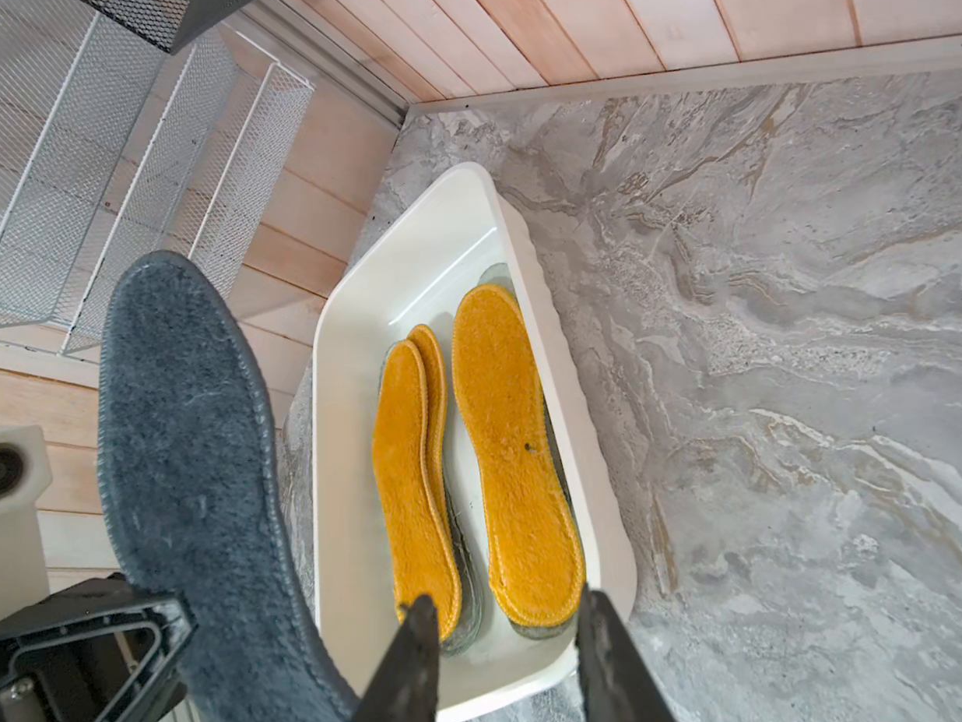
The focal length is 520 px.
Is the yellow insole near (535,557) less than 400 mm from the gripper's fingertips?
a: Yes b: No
a
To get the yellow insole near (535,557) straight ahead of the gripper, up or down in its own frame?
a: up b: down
b
